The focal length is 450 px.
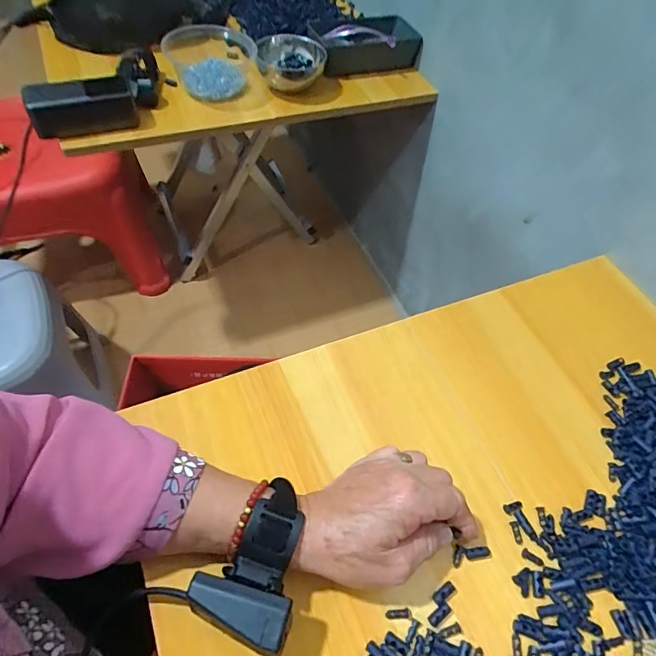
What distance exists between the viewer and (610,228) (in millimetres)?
571

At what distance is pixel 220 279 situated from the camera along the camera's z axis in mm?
1167

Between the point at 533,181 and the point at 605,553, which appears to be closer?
the point at 605,553

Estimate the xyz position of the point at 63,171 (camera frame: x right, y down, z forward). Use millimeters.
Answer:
(-472, -279, 808)

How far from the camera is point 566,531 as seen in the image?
37.7 centimetres

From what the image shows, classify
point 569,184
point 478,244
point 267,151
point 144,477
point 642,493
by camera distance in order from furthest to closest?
point 267,151
point 478,244
point 569,184
point 642,493
point 144,477

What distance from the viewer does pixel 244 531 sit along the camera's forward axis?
1.004 feet

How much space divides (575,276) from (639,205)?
11.5cm

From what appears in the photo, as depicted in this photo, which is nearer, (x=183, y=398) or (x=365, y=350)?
(x=183, y=398)

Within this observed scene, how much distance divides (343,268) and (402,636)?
96.2 cm

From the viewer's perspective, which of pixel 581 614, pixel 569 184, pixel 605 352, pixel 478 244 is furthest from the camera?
pixel 478 244

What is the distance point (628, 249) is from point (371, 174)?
0.734 m

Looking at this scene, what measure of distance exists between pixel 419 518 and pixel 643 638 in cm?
20.0

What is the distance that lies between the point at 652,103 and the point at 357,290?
0.740 metres

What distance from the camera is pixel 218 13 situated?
0.749 meters

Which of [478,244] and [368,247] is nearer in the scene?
[478,244]

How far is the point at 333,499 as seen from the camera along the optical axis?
1.086ft

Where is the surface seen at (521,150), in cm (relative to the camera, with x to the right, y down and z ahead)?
(29.1, -26.7, 68.3)

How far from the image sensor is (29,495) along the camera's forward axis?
29.0 centimetres

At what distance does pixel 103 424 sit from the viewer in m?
0.326

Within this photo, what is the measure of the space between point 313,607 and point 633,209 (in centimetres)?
55.1

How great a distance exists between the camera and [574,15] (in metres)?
0.536

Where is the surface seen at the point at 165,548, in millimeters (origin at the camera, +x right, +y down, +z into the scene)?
(-112, 152, 314)
